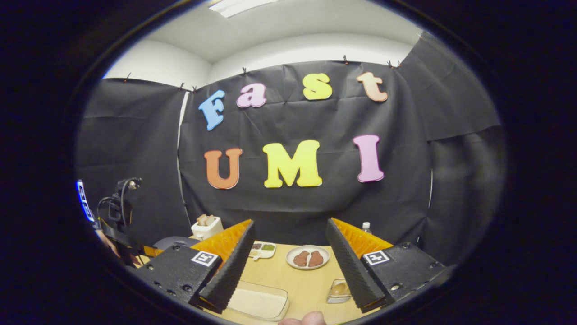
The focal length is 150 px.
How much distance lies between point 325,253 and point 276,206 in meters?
0.432

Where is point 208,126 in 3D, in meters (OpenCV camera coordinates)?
(-0.598, -0.329, 0.917)

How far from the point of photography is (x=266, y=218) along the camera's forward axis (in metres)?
0.847

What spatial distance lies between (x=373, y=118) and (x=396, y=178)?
1.434 feet

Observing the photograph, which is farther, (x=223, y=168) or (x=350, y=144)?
(x=223, y=168)

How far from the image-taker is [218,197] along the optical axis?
2.953ft

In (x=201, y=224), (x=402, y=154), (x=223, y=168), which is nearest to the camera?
(x=201, y=224)

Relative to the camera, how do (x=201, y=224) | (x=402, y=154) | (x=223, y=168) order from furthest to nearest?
(x=223, y=168)
(x=402, y=154)
(x=201, y=224)

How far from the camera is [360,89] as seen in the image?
2.543ft

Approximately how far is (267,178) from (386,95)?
1.051 metres

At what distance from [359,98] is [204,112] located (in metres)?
1.143

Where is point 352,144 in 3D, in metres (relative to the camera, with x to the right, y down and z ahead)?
(0.369, -0.143, 0.782)

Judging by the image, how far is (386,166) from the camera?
71.0cm

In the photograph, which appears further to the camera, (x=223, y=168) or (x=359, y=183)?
(x=223, y=168)

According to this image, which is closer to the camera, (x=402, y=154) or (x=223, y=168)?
(x=402, y=154)

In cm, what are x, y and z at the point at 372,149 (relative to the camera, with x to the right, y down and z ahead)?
(48.6, -10.9, 73.8)

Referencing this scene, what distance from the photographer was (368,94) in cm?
75.8

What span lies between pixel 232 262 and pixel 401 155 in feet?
3.118

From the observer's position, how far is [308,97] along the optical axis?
850mm

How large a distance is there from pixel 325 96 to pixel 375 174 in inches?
24.92

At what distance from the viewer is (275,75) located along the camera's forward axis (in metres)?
0.903

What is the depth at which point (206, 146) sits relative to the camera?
921 mm

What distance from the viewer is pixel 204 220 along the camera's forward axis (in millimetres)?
624
